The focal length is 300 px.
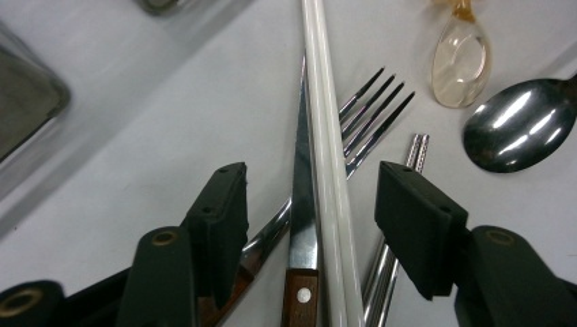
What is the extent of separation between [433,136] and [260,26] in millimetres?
101

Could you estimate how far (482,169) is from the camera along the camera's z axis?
143 millimetres

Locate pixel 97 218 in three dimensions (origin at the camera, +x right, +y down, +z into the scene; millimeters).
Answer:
(-86, 25, 132)

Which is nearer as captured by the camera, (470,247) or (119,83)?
(470,247)

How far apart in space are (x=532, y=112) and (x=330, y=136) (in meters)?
0.094

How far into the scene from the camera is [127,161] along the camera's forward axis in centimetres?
13.5

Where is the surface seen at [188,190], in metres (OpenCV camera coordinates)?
(-0.046, 0.012, 0.135)

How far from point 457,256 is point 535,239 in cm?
10.7

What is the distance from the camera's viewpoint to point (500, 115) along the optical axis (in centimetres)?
13.8

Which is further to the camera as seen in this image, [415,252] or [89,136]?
[89,136]

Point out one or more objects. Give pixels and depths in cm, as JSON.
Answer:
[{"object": "silver metal fork", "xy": [370, 119], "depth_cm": 14.3}]

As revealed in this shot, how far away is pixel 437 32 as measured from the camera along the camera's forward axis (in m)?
0.150

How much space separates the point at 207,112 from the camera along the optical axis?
139mm

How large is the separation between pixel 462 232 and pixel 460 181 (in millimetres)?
85

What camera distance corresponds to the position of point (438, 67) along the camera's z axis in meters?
0.143

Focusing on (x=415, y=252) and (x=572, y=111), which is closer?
(x=415, y=252)

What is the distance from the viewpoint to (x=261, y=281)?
0.431ft

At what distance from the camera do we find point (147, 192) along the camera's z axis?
13.4cm
